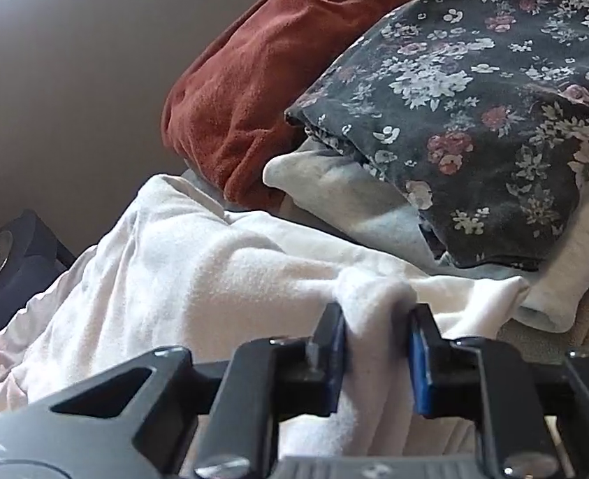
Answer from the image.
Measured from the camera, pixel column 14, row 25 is 1.086 metres away.
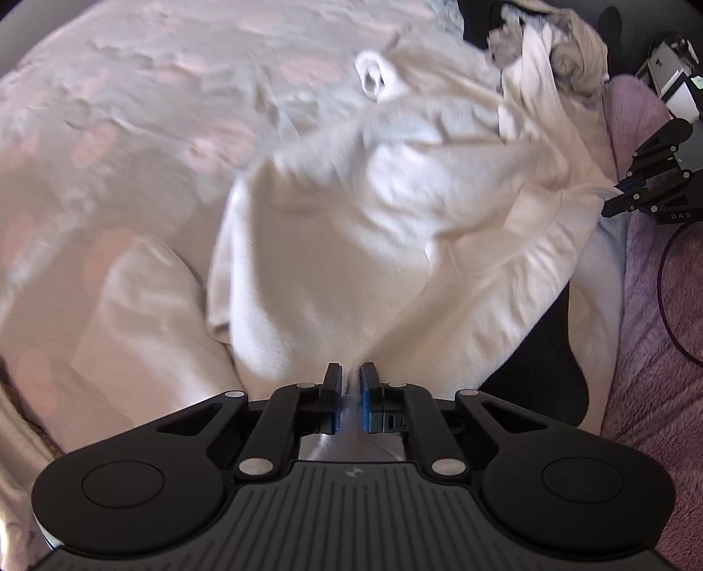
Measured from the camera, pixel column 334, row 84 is 0.292 metres away.
